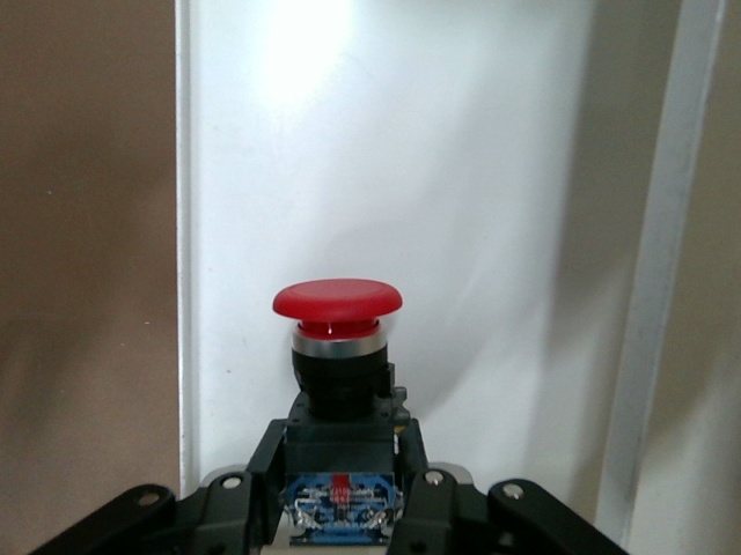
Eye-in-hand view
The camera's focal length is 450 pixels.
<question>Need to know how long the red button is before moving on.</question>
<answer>37 millimetres</answer>
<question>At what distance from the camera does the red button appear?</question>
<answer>130 millimetres</answer>
